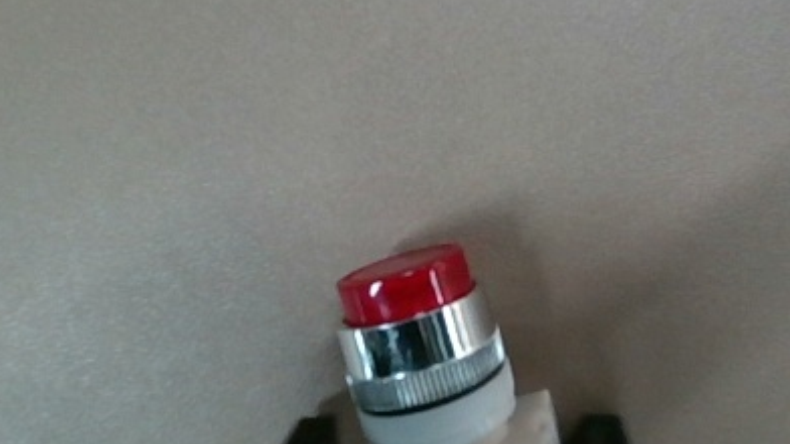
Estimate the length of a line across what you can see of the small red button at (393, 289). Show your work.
Actual size ≈ 2.2 cm
Endpoints: (342, 307), (467, 265)
Size in pixels = sqrt((467 - 342)^2 + (307 - 265)^2) = 132 px
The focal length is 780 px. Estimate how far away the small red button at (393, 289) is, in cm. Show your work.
Distance = focal length * actual size / size in pixels = 780 * 2.2 / 132 = 13.0 cm
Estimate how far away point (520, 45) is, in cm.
14.4
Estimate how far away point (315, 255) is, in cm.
15.0
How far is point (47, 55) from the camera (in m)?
0.15
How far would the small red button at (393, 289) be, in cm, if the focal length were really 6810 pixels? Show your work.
Distance = focal length * actual size / size in pixels = 6810 * 2.2 / 132 = 113.5 cm
